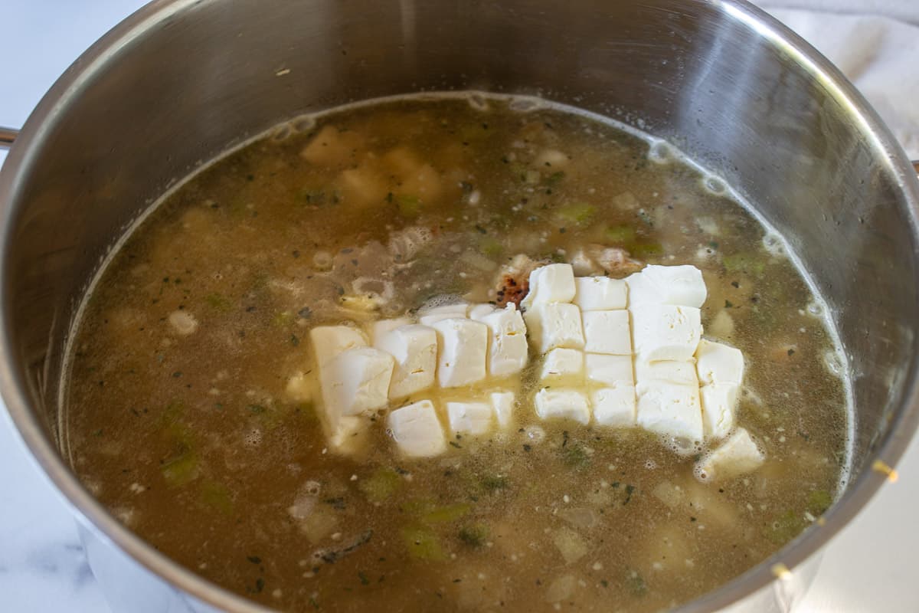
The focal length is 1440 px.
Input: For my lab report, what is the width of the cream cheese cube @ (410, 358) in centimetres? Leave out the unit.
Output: 2.0
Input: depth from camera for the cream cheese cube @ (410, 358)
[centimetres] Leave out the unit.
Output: 44.1
